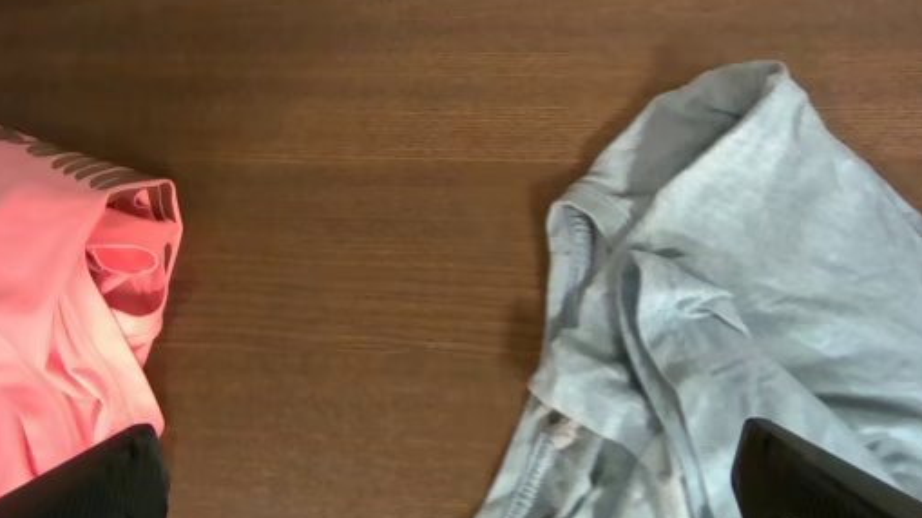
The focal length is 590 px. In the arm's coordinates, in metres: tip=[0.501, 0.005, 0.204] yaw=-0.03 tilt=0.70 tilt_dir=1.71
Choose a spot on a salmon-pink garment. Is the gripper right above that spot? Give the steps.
Salmon-pink garment: at (28, 232)
Going straight down, the gripper lands at: (506, 408)
Offset right in the picture ≈ -0.233 m
Offset up in the picture ≈ 0.081 m
Picture right, in the arm's axes = (cos(yaw), sin(yaw)) = (cos(-0.03), sin(-0.03)) = (1.000, -0.030)
Picture up, in the arm's axes = (-sin(yaw), cos(yaw)) = (0.030, 1.000)
Move = offset right · picture right + offset up · picture up = -0.233 · (1.000, -0.030) + 0.081 · (0.030, 1.000) = (-0.231, 0.088) m
New position = tip + move = (0.501, 0.005) + (-0.231, 0.088) = (0.270, 0.093) m
Distance to move = √((-0.231)² + 0.088²) = 0.247 m
Lined up (within 0.02 m)? 0.247 ≥ 0.02, so no
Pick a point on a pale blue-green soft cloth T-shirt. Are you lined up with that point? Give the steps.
Pale blue-green soft cloth T-shirt: at (765, 296)
Going straight down, the gripper lands at: (506, 408)
Offset right in the picture ≈ 0.124 m
Offset up in the picture ≈ 0.054 m
Picture right, in the arm's axes = (cos(yaw), sin(yaw)) = (cos(-0.03), sin(-0.03)) = (1.000, -0.030)
Picture up, in the arm's axes = (-sin(yaw), cos(yaw)) = (0.030, 1.000)
Move = offset right · picture right + offset up · picture up = 0.124 · (1.000, -0.030) + 0.054 · (0.030, 1.000) = (0.126, 0.050) m
New position = tip + move = (0.501, 0.005) + (0.126, 0.050) = (0.627, 0.055) m
Distance to move = √(0.126² + 0.050²) = 0.136 m
Lined up (within 0.02 m)? 0.136 ≥ 0.02, so no
